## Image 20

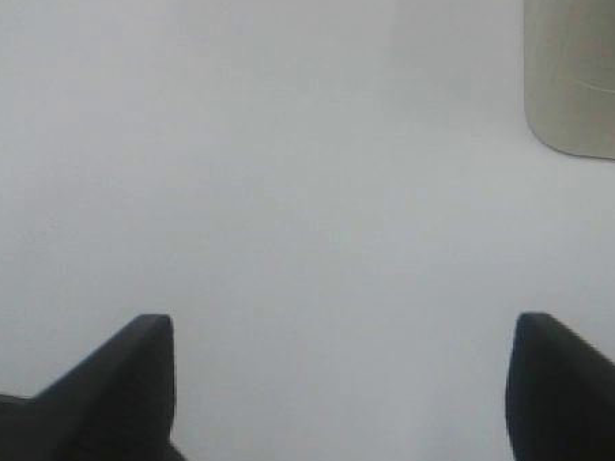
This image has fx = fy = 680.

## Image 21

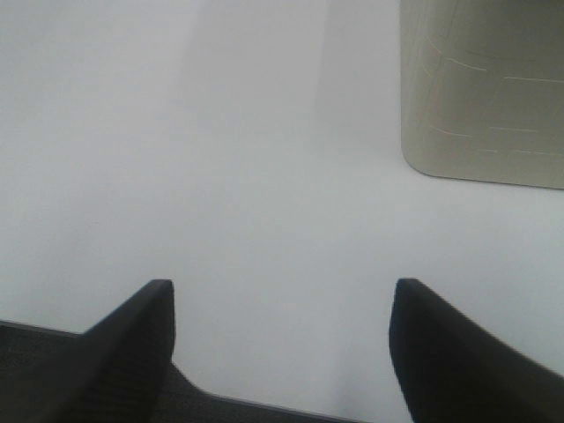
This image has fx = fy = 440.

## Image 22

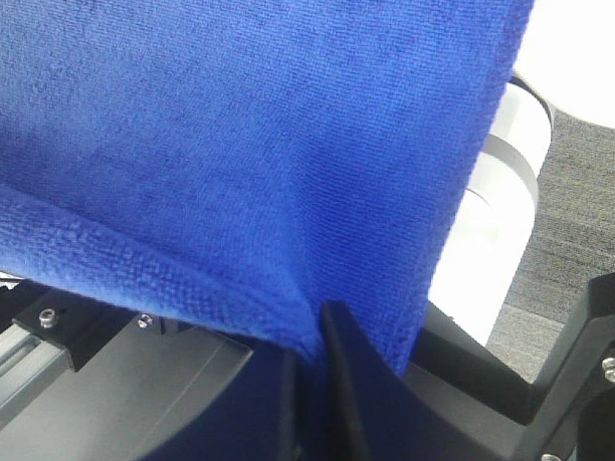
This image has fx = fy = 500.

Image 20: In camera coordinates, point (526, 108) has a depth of 39.3 centimeters.
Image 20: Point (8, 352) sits 35.0 centimeters from the camera.
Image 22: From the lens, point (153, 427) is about 38.5 centimeters away.
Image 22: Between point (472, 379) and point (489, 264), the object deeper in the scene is point (489, 264).
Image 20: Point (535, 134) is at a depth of 39.3 centimeters.
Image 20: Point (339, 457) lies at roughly 31.6 centimeters from the camera.
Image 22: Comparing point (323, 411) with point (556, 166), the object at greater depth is point (556, 166).
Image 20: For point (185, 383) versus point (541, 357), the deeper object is point (185, 383).
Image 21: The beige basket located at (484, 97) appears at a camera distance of 30.4 centimeters.
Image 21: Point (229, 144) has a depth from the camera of 41.9 centimeters.
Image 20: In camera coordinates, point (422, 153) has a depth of 39.3 centimeters.
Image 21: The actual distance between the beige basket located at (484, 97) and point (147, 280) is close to 28.1 centimeters.
